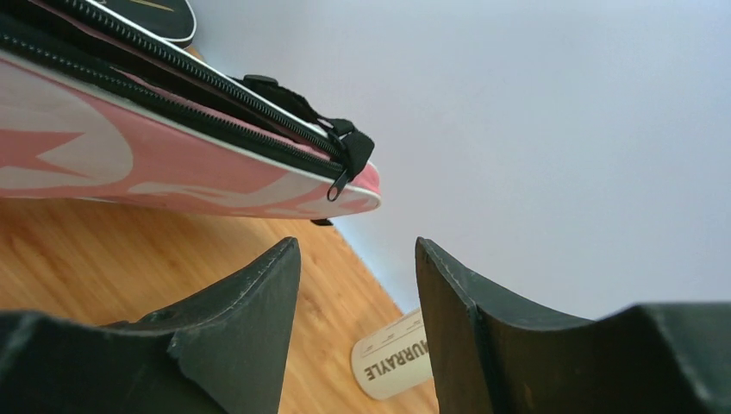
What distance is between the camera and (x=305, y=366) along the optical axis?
1.222ft

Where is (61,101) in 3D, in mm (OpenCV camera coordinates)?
(-93, -32, 113)

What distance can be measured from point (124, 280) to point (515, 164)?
17.72 inches

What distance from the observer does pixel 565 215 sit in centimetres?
48.1

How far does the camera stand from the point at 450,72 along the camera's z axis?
0.48 m

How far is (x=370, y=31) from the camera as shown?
50.2cm

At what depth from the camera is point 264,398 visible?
96 mm

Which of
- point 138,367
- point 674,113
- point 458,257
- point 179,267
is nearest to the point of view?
point 138,367

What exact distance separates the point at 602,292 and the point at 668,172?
0.563 feet

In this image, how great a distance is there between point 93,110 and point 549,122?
1.556 ft

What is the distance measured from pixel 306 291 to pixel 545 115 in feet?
1.20

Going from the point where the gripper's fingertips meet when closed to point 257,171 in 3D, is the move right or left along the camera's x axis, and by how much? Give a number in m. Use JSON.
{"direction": "left", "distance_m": 0.044}

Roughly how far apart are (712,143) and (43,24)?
0.58 metres

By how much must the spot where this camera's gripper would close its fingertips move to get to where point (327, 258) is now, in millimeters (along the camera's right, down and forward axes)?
(-41, 55, 355)

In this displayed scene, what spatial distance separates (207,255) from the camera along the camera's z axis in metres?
0.36

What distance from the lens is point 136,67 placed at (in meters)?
0.12

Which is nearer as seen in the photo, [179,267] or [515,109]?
[179,267]

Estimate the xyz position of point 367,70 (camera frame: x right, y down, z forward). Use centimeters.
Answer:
(0.8, -18.8, 51.6)

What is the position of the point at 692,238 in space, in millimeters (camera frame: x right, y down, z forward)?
(401, 41, 443)

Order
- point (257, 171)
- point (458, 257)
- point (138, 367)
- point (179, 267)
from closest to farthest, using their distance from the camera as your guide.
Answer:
point (138, 367) → point (257, 171) → point (179, 267) → point (458, 257)

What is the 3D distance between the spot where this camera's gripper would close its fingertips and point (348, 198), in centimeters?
9.4

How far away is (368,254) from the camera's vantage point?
0.58 metres

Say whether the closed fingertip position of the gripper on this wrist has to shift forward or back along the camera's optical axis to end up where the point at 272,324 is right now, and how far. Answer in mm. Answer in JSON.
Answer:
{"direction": "back", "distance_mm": 46}

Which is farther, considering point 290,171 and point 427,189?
point 427,189

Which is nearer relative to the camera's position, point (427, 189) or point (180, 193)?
point (180, 193)

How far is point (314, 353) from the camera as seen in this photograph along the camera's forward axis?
0.39 m

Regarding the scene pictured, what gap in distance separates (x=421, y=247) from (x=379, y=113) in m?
0.41
